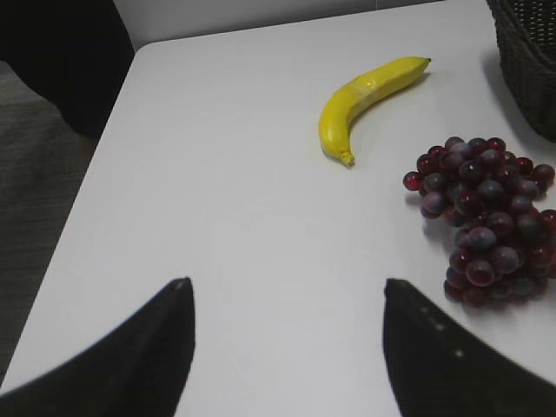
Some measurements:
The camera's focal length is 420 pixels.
closer to camera: the basket located at x=530, y=62 or the surface at x=248, y=391?
the surface at x=248, y=391

